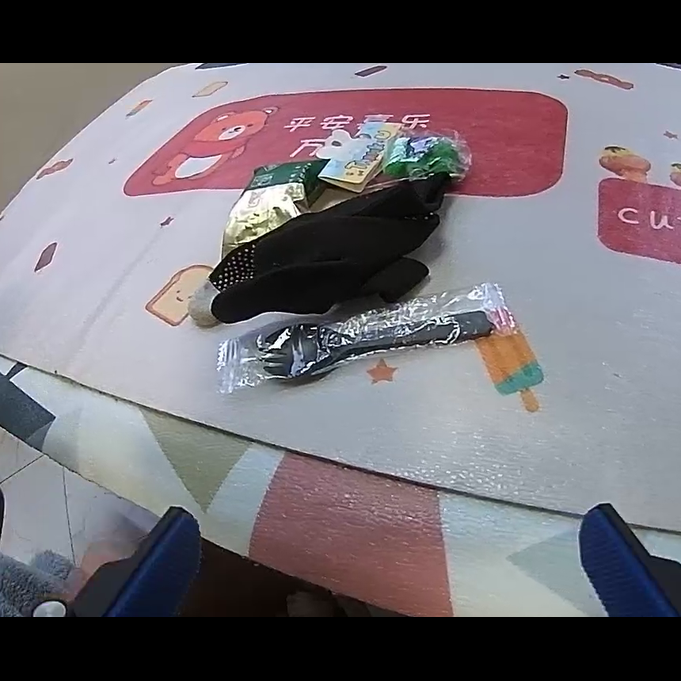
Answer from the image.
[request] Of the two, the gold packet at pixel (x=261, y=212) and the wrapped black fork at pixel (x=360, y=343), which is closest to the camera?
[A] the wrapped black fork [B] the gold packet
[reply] A
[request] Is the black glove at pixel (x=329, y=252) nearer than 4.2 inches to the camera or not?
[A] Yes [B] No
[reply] B
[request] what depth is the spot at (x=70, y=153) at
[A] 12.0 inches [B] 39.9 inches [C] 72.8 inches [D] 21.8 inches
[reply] D
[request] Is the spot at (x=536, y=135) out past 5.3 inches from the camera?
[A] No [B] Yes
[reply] B
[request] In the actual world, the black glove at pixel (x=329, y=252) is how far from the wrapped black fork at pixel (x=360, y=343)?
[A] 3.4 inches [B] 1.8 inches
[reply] B
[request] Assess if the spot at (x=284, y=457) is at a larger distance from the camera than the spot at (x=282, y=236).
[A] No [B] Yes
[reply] A
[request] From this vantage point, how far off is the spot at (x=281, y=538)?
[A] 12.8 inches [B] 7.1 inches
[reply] B
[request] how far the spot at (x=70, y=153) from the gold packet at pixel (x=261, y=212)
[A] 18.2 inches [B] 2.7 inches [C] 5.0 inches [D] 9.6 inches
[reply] A
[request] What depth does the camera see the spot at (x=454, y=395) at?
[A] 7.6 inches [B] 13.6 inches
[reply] A
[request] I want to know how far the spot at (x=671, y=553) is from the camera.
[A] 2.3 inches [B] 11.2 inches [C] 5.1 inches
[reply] C
